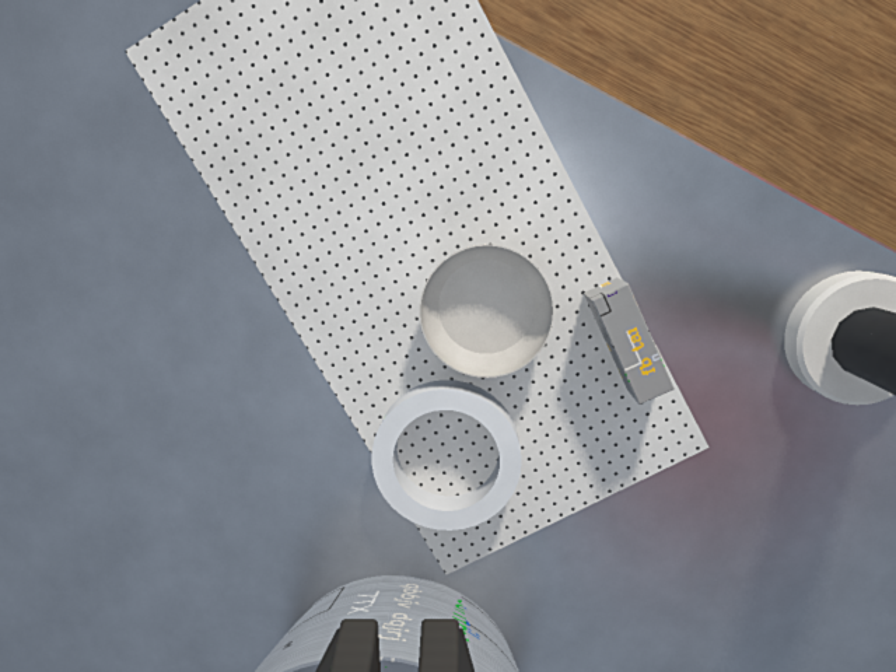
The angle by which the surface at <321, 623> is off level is 79°.
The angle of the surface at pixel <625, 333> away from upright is 90°.
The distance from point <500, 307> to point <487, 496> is 13.5 cm.
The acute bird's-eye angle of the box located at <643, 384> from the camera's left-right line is 64°.
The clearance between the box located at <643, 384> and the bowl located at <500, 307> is 2.3 cm.
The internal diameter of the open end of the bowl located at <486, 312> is 8.8 cm.
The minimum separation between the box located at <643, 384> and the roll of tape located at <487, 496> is 8.4 cm.
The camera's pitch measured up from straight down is 12°.
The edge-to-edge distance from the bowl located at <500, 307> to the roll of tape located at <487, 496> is 1.3 cm.
